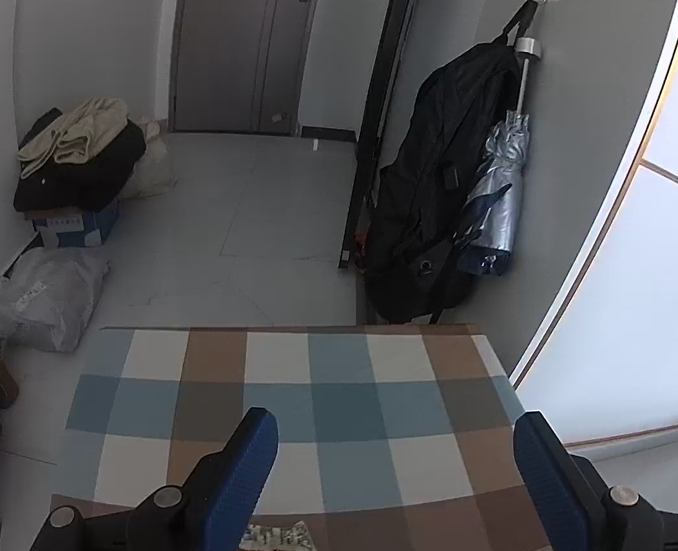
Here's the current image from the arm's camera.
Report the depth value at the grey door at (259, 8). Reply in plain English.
The grey door at (259, 8) appears at a camera distance of 194.8 centimeters.
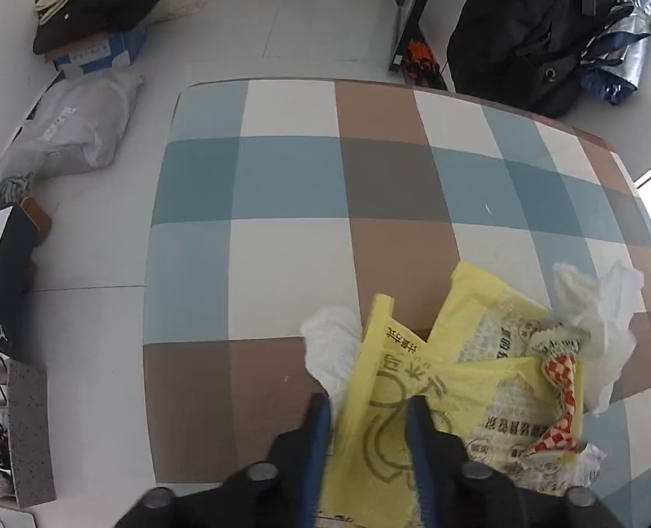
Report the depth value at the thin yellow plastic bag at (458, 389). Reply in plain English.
The thin yellow plastic bag at (458, 389) appears at a camera distance of 11.9 centimeters.
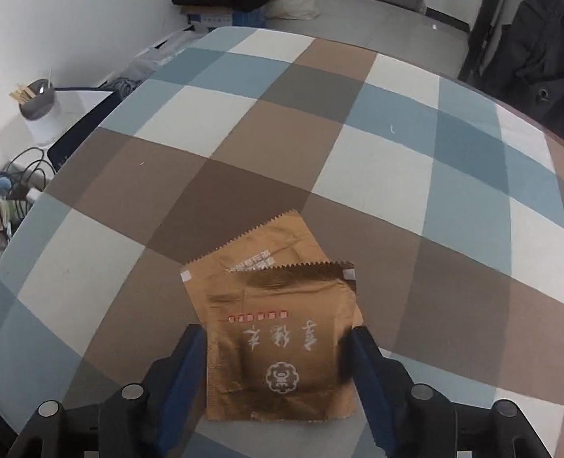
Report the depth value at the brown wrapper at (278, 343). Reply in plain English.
The brown wrapper at (278, 343) appears at a camera distance of 10.7 centimeters.
